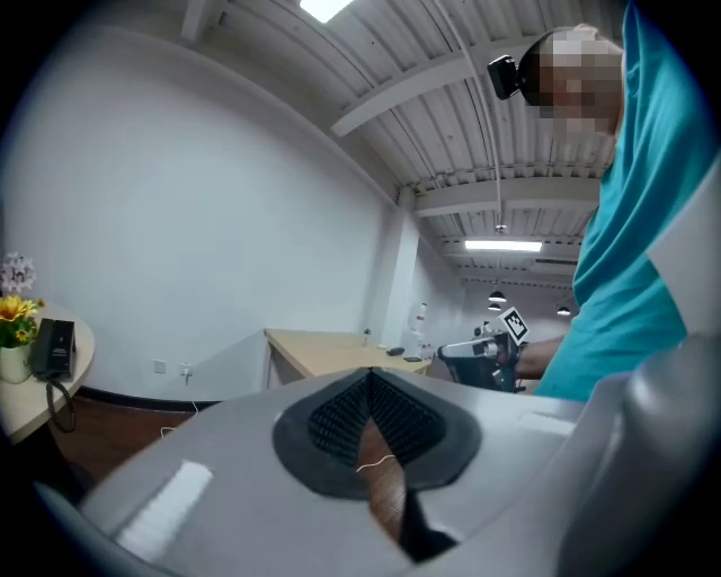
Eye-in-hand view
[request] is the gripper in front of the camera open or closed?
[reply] it looks closed, with the tips of the two black jaws touching.
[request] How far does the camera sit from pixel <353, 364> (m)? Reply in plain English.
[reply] Somewhere near 0.92m.
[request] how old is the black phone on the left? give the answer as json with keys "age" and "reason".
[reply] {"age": null, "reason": "can't tell the phone's age from the photo"}
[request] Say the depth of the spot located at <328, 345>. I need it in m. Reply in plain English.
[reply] 1.19m, roughly.
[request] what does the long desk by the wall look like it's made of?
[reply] light-coloured wood
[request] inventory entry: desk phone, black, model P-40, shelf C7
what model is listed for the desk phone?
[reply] P-40
